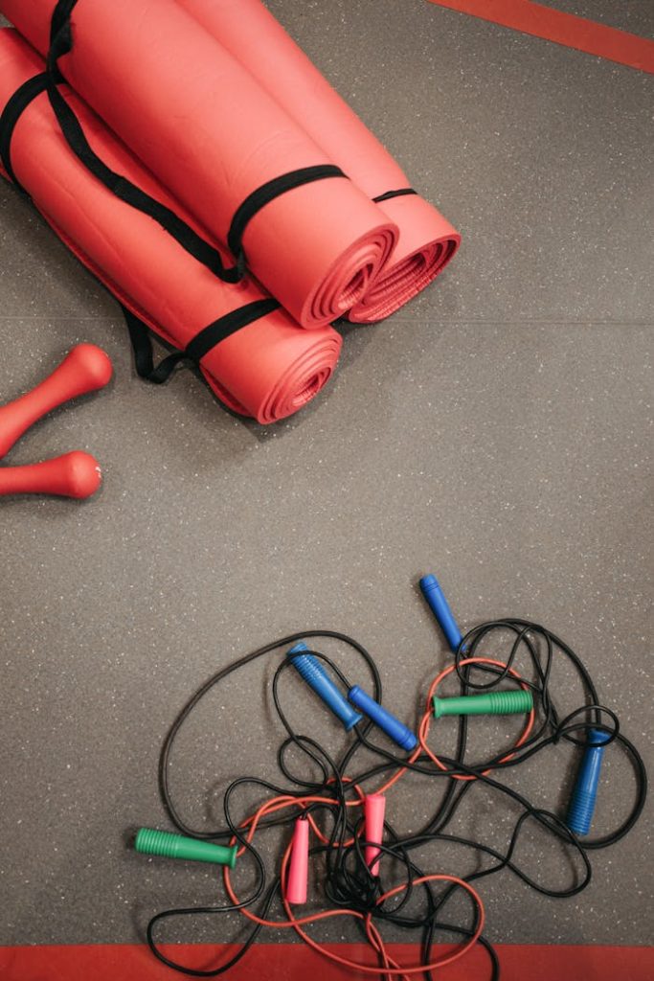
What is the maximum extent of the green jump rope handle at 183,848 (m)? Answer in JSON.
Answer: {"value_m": 0.12}
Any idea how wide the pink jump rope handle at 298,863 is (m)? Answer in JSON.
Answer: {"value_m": 0.02}
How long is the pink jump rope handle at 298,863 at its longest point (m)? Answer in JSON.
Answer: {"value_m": 0.10}
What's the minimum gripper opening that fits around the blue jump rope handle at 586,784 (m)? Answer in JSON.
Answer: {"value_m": 0.03}
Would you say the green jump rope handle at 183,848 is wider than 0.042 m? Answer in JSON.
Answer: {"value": false}
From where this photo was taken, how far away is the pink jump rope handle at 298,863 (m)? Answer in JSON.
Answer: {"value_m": 1.45}
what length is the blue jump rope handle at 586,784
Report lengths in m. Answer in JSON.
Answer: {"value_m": 0.14}
